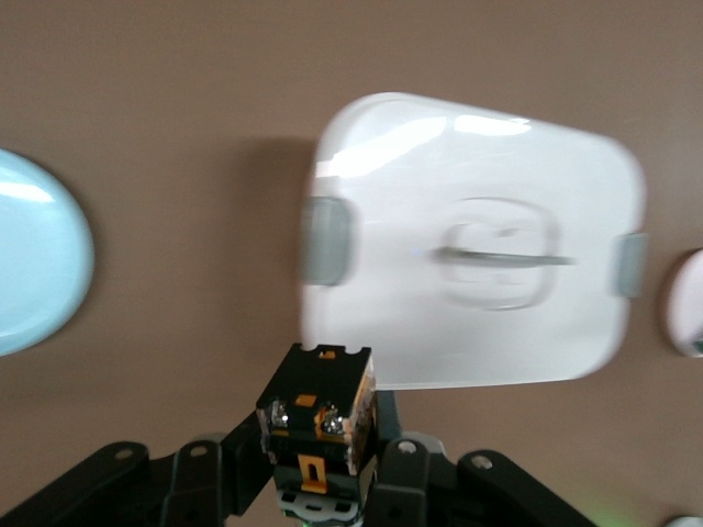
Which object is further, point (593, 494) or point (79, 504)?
point (593, 494)

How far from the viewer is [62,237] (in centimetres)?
38.1

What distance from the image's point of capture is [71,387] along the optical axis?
1.334 feet

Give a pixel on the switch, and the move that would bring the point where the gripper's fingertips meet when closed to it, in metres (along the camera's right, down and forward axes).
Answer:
(319, 415), offset (0.001, -0.023, -0.050)

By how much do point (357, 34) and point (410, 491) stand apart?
47.0 centimetres

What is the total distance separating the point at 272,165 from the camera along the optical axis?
0.444 meters

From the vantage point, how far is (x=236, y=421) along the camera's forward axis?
464mm

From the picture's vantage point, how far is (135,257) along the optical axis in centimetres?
41.2

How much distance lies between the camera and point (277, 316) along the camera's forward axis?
46.6 cm

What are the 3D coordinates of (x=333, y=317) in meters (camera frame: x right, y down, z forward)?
(-0.016, 0.038, 0.323)

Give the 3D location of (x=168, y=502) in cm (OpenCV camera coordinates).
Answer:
(-4.0, 5.0, 9.1)

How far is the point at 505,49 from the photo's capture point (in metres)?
0.516

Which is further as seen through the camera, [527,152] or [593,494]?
[593,494]

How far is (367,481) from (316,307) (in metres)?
0.199

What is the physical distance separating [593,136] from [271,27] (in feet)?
1.083

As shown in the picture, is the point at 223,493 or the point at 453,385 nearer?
the point at 223,493

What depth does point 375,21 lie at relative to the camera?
45.8 centimetres

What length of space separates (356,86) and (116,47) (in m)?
0.232
